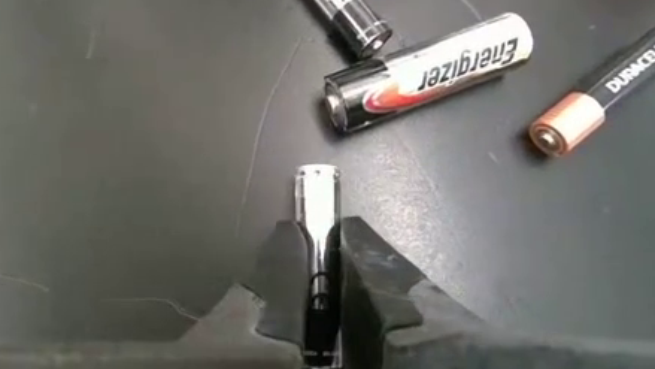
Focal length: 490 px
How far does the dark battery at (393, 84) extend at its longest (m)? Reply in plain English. Measured end to end, the dark battery at (393, 84) is approximately 0.049 m.
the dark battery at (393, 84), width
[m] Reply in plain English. In reality, the dark battery at (393, 84) is 0.012 m wide.
